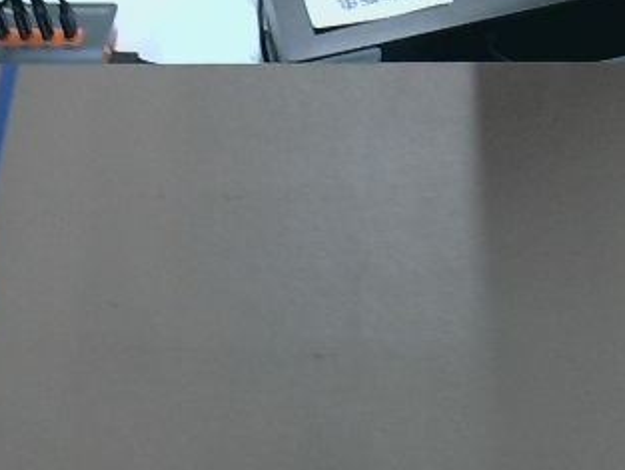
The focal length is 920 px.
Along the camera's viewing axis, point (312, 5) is 54.5 centimeters out.
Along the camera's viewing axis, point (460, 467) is 40.0 centimeters out.
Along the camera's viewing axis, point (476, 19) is 53.6 centimeters out.
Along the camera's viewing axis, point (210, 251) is 44.5 centimeters out.
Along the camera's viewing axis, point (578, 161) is 46.5 centimeters out.
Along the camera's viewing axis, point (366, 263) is 44.2 centimeters out.
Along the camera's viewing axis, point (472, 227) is 45.0 centimeters out.
